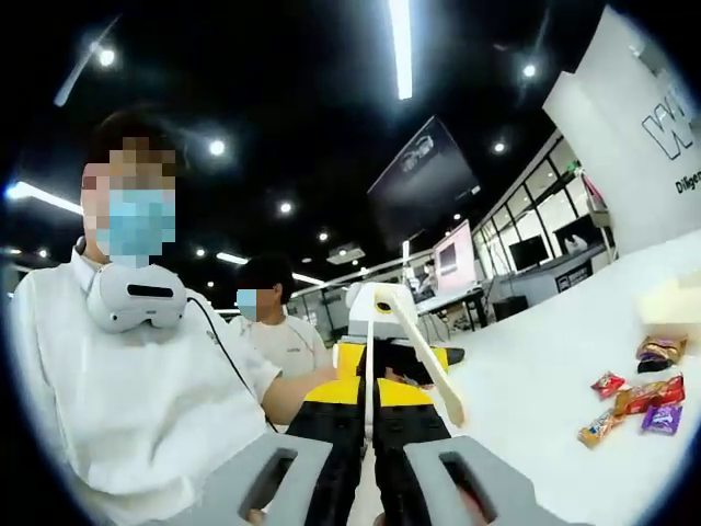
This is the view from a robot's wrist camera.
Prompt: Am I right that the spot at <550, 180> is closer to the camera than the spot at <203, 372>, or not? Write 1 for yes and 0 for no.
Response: 0

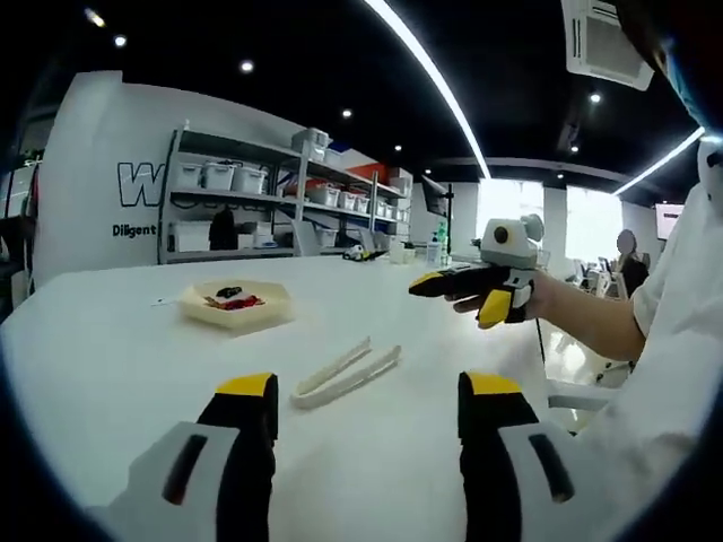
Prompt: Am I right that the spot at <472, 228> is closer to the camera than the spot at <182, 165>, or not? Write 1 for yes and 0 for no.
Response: 0

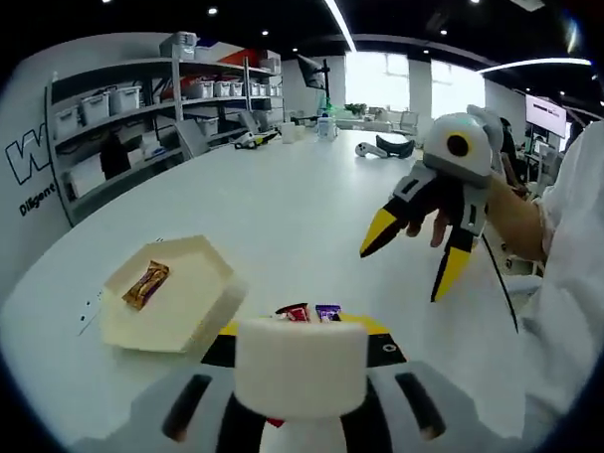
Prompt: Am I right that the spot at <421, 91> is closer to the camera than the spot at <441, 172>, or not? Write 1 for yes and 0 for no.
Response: 0

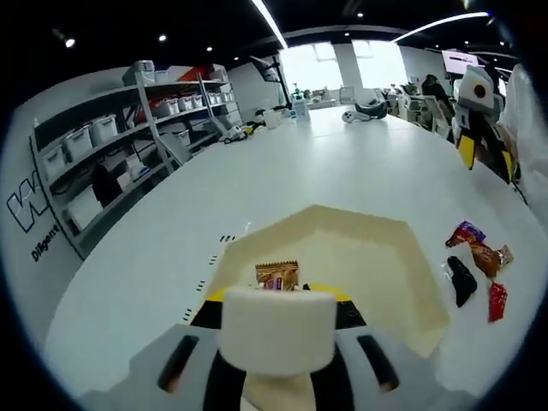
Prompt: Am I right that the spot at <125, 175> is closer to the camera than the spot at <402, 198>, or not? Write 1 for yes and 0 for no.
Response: 0

